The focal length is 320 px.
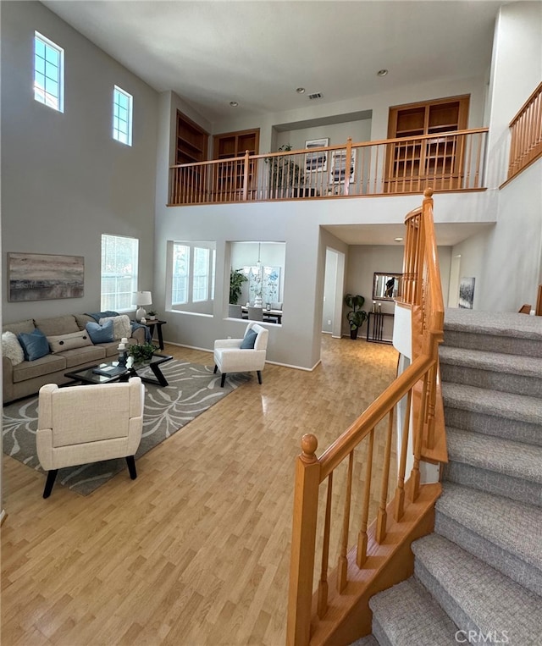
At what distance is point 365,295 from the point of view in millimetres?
9016

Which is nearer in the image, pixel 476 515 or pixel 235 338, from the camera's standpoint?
pixel 476 515

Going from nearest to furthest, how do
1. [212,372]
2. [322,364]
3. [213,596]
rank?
[213,596]
[212,372]
[322,364]

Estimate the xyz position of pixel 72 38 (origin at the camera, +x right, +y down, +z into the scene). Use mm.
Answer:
(-3222, -4616, 5184)

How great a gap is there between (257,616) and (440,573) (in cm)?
94

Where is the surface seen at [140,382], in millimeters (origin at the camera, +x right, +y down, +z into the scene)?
(-1084, 491, 2646)

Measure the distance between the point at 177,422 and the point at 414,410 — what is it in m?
2.79

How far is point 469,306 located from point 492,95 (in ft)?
10.3

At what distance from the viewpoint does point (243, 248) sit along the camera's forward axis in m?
10.3

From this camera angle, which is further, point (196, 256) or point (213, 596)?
point (196, 256)

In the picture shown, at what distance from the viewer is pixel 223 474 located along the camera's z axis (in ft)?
9.18

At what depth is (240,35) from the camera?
5324 mm

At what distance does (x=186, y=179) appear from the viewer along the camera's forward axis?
7160mm

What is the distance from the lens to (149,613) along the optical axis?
64.2 inches

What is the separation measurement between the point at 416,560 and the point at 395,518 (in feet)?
0.62

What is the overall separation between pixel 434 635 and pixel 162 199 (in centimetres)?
774

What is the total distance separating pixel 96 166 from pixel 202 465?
561cm

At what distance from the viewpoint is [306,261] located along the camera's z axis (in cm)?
574

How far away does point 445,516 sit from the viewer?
1.53 meters

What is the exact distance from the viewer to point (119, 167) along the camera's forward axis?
6.24 m

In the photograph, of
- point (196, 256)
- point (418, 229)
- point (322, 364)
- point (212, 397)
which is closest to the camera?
point (418, 229)

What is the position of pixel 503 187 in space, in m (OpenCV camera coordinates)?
(3.06, -1.78, 4.20)

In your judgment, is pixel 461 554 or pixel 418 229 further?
pixel 418 229
